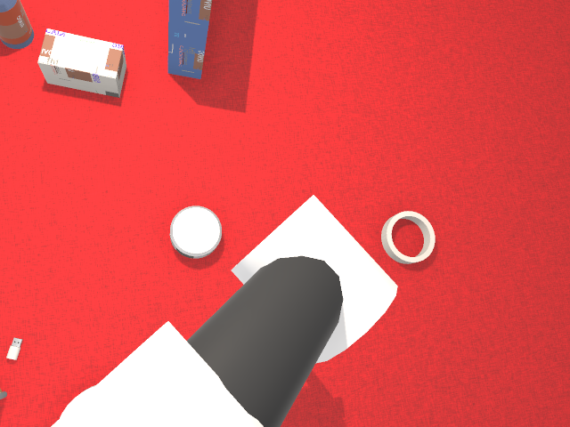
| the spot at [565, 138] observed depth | 108.1 centimeters |
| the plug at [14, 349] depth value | 74.7 centimeters |
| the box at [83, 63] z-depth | 80.4 centimeters |
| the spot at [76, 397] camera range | 73.3 centimeters |
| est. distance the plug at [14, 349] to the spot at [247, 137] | 51.1 centimeters |
